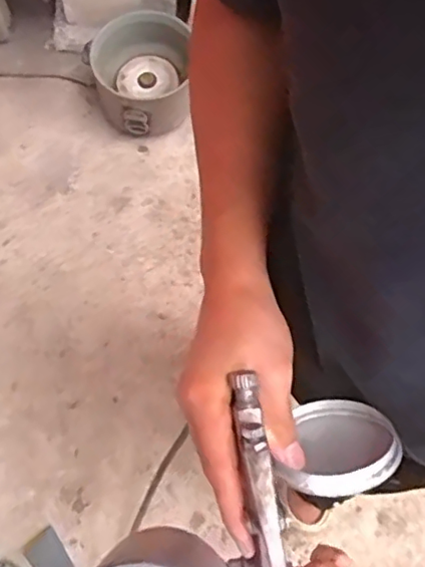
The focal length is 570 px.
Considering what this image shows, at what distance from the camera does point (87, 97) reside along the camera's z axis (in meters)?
1.457

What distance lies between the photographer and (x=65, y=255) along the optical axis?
1.362 metres

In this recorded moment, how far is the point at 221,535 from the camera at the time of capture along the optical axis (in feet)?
3.995

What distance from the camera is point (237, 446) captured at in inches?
13.44

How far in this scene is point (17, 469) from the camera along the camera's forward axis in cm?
122.7

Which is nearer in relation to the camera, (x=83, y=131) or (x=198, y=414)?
(x=198, y=414)

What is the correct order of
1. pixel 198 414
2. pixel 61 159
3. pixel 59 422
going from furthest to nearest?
1. pixel 61 159
2. pixel 59 422
3. pixel 198 414

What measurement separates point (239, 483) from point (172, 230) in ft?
3.516

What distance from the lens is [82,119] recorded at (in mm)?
1469

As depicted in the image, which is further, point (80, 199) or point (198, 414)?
point (80, 199)

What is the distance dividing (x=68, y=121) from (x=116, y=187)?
236 mm

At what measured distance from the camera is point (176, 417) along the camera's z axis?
1.297 metres

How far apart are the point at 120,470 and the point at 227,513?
97.6 centimetres

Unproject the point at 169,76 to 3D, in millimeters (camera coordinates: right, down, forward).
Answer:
(-107, -512, 1354)

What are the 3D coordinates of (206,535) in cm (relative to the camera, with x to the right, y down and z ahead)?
(-1.7, 49.2, 120.0)

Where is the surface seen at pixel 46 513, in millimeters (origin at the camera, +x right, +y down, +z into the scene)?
(-345, 464, 1204)

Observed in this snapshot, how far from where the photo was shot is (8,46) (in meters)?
1.485

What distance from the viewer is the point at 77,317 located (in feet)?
4.323

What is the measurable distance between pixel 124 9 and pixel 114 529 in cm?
124.8

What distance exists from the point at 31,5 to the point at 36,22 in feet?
0.216

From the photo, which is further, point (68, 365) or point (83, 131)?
point (83, 131)

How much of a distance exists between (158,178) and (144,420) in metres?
0.577

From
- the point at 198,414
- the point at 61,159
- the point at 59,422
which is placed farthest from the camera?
the point at 61,159
